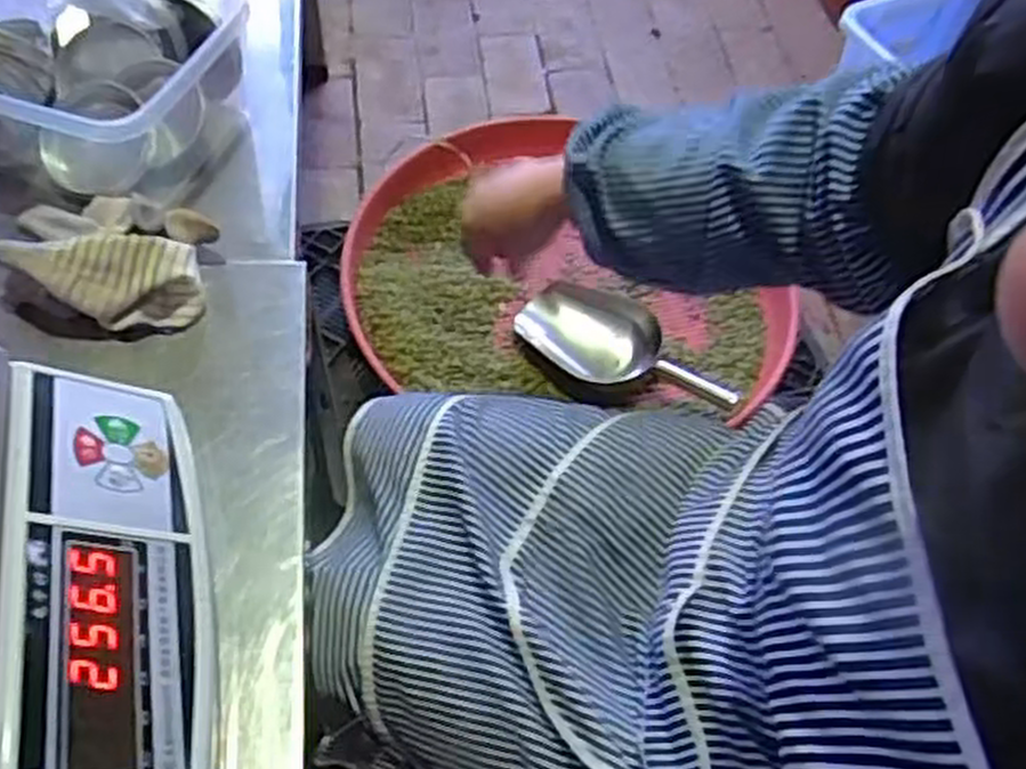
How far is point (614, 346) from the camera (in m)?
1.005
